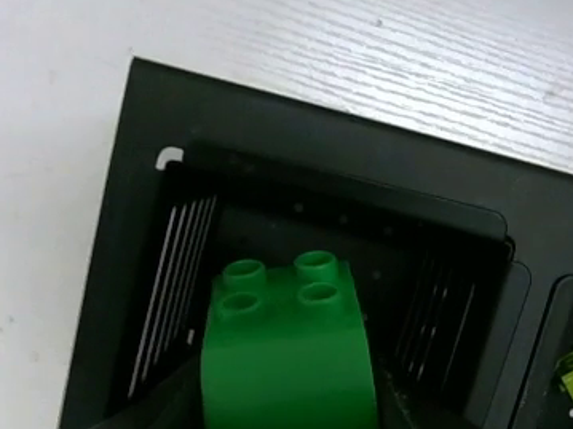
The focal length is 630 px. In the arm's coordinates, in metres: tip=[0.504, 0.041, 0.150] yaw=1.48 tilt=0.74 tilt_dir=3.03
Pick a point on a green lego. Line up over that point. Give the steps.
Green lego: at (289, 396)
Going straight down, the gripper lands at: (294, 362)
Gap right in the picture: about 0.001 m
Gap up in the picture: about 0.003 m
Picture right, in the arm's axes = (cos(yaw), sin(yaw)) = (cos(1.48), sin(1.48)) = (0.091, 0.996)
Picture up, in the arm's axes = (-sin(yaw), cos(yaw)) = (-0.996, 0.091)
Move = gap right * picture right + gap up * picture up = 0.001 * (0.091, 0.996) + 0.003 * (-0.996, 0.091) = (-0.003, 0.001) m
Goal = tip + move = (0.504, 0.041) + (-0.003, 0.001) = (0.501, 0.042) m
Length of the move = sqrt((-0.003)^2 + 0.001^2) = 0.003 m
Already lined up (within 0.02 m)? 0.003 < 0.02, so yes
